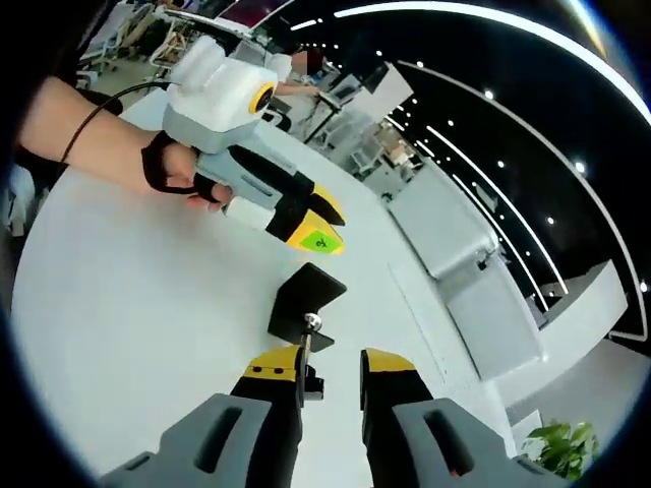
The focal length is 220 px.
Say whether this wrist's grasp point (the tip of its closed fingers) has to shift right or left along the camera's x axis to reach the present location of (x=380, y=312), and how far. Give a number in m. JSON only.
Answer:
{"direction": "right", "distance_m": 0.060}

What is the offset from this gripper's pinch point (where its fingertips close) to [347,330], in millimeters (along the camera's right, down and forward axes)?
(2, 48, 117)

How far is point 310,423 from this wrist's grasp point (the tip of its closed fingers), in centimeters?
10.0

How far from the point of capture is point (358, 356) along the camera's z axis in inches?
8.99

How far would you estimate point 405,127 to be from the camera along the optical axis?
4.233 m

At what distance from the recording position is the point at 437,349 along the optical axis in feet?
1.293

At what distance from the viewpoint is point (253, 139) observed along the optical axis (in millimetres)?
175

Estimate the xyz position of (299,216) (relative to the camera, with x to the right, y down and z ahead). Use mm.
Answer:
(-27, -21, 155)

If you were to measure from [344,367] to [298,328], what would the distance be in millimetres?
79

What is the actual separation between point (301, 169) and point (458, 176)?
5323 mm

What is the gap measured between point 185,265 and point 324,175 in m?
0.482

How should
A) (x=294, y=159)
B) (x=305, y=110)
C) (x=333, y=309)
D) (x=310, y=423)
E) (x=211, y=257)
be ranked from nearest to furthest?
(x=310, y=423), (x=211, y=257), (x=333, y=309), (x=294, y=159), (x=305, y=110)

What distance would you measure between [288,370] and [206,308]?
0.337 ft

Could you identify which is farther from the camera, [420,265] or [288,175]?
[420,265]

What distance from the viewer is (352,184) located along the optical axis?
2.394ft

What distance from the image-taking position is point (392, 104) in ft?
12.355

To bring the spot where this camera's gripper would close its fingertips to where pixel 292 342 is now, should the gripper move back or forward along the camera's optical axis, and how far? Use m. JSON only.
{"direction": "forward", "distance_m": 0.050}

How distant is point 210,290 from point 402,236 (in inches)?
28.16

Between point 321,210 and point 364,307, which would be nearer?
point 321,210

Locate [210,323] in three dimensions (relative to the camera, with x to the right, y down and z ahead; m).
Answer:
(-0.097, 0.060, 0.137)

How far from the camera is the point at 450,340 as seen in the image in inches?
19.08

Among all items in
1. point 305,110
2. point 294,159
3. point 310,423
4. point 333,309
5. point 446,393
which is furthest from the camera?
point 305,110

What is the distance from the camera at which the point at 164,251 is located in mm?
137

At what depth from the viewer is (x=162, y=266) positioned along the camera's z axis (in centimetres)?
13.0

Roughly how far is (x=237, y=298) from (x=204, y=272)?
3.7cm

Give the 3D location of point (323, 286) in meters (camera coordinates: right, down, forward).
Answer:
(-0.011, 0.038, 0.199)

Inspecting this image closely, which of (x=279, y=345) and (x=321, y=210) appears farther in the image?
(x=321, y=210)
